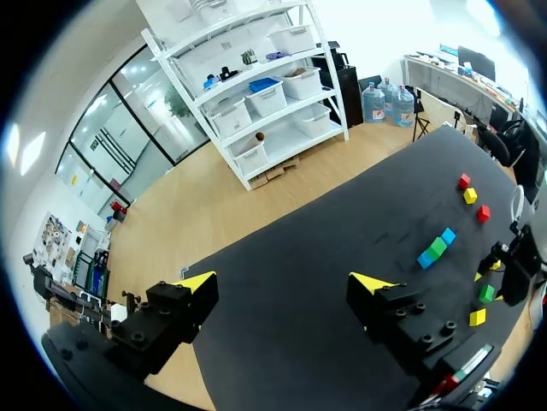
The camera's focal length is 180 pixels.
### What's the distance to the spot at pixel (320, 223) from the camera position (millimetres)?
Somewhere near 425 millimetres.

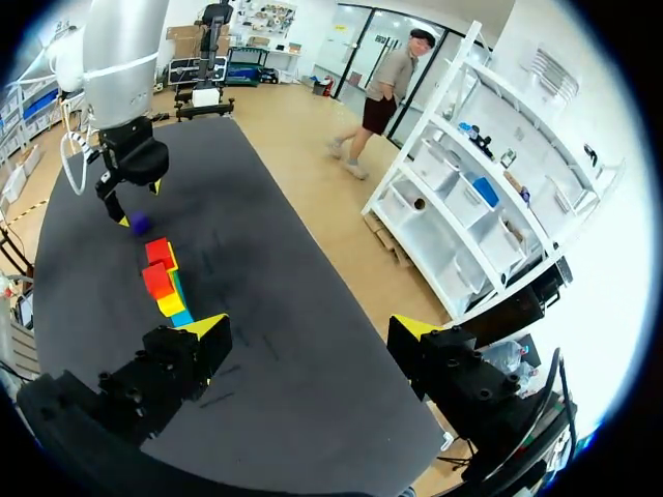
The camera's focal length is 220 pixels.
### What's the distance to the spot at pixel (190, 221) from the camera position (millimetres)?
Somewhere near 386 millimetres.

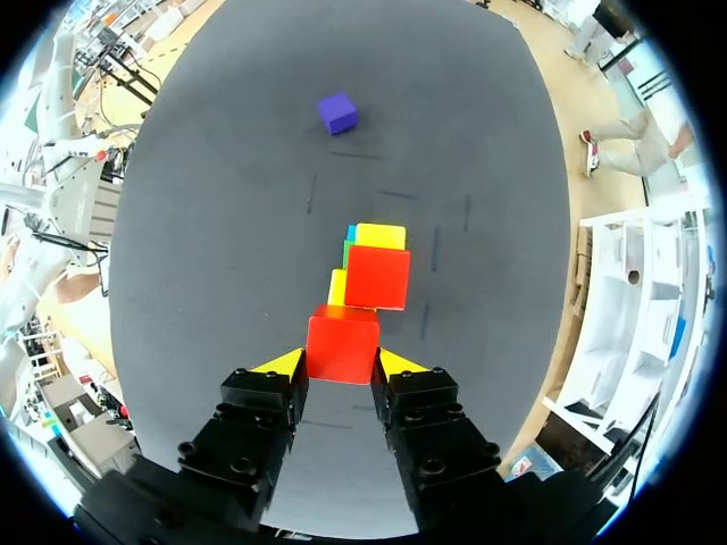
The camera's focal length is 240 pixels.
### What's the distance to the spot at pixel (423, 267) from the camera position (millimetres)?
Somewhere near 232 millimetres.

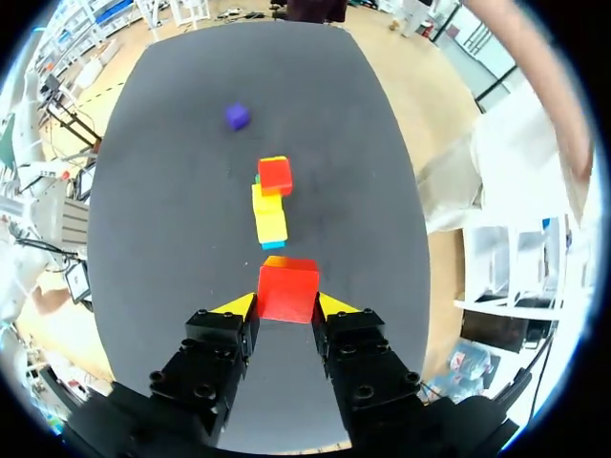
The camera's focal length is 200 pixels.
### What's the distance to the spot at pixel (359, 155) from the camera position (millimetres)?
Somewhere near 337 millimetres.

